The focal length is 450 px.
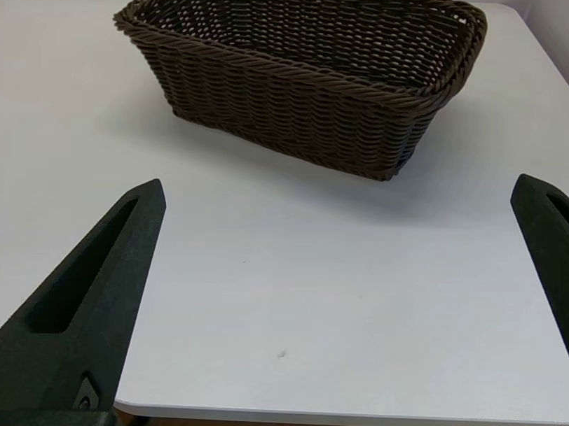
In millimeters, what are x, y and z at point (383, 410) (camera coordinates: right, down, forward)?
(55, 110, 250)

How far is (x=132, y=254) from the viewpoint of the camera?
3.93 inches

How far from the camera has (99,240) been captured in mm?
98

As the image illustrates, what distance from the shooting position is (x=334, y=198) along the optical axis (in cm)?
37.2

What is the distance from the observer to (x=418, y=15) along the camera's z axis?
0.437 meters

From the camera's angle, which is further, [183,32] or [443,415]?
[183,32]

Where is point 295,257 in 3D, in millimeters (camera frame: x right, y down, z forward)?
(8, 32, 329)

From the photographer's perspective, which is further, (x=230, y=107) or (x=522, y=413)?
(x=230, y=107)

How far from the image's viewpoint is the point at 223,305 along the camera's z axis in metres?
0.301

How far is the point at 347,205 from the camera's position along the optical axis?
367 mm

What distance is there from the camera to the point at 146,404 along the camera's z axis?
0.835 ft

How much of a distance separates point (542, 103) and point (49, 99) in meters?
0.526

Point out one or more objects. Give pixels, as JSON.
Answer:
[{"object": "dark brown basket", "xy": [302, 61]}]

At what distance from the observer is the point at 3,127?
44.9cm

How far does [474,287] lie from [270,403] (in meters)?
0.159

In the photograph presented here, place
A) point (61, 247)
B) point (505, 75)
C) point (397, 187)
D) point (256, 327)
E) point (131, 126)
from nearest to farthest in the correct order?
point (256, 327), point (61, 247), point (397, 187), point (131, 126), point (505, 75)

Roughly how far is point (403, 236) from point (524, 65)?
33.9cm

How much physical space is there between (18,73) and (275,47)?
0.981 feet
